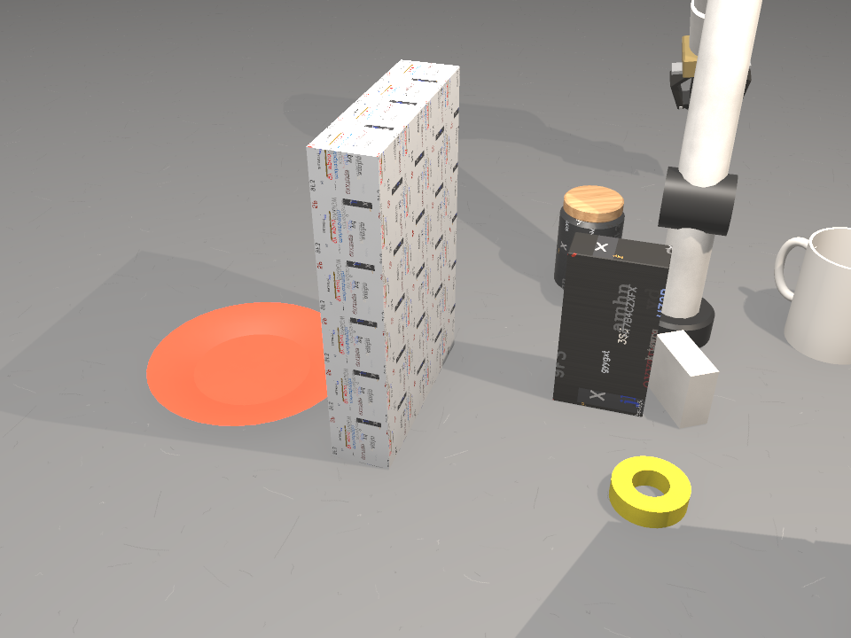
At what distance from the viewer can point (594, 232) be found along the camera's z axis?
3.189ft

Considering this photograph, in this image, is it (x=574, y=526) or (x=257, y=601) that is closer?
(x=257, y=601)

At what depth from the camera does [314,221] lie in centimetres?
67.0

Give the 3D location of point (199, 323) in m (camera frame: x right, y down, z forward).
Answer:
(-0.246, 0.005, 0.958)

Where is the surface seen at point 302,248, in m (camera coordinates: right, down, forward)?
(-0.156, -0.089, 1.120)

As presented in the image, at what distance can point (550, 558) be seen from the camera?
2.334 ft

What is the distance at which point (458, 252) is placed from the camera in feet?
3.64

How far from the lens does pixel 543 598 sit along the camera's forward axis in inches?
26.75

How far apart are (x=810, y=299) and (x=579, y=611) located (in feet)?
1.44

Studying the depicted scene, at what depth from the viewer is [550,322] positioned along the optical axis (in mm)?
984

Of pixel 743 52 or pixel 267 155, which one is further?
pixel 267 155

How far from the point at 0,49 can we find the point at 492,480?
59.77 inches

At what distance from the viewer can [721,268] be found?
3.540ft

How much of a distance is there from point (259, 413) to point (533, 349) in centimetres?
29.7

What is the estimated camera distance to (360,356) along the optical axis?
0.73 metres

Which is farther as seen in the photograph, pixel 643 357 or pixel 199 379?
pixel 199 379

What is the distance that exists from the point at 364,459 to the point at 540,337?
0.27 meters

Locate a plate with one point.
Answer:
(241,365)

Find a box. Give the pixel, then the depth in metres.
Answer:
(610, 322), 0.803 metres
